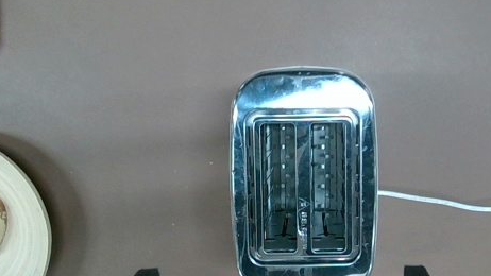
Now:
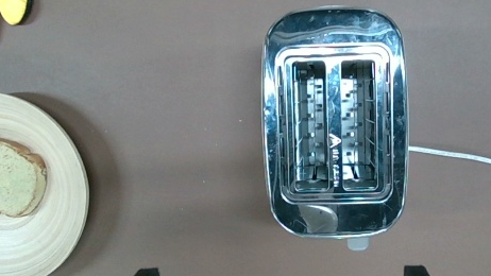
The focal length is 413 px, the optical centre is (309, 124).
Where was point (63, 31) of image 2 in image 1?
[25, 68]
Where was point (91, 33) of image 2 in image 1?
[56, 71]
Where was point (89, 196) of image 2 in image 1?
[52, 241]
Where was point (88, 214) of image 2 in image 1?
[51, 259]
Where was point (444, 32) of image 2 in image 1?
[418, 78]
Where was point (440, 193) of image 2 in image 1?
[411, 238]
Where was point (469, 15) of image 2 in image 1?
[442, 61]
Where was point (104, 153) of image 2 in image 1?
[69, 195]
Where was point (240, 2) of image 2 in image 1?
[212, 43]
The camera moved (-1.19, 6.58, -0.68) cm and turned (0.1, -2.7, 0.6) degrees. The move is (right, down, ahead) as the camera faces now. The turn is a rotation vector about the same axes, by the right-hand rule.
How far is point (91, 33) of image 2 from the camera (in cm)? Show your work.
Same point in image 1: (56, 71)
Lens distortion: small
Corrected for the turn = (56, 71) rotated by (-0.1, 2.7, -0.6) degrees = (82, 76)
Parallax in y = 76 - 33 = 43 px
Pixels from centre = 76 - 124 = -48 px
Depth = (focal length * move down - pixels from centre * move ahead) / parallax = (413 * 6.58 - (-48) * (-0.68)) / 43 = (2717.54 - 32.64) / 43 = 2684.9 / 43 = 62.4 cm
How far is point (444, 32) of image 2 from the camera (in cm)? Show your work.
Same point in image 1: (418, 78)
Lens distortion: small
Corrected for the turn = (418, 78) rotated by (-0.1, 2.7, -0.6) degrees = (439, 77)
Parallax in y = 77 - 32 = 45 px
Pixels from centre = 77 - 124 = -47 px
Depth = (focal length * move down - pixels from centre * move ahead) / parallax = (413 * 6.58 - (-47) * (-0.68)) / 45 = (2717.54 - 31.96) / 45 = 2685.58 / 45 = 59.7 cm
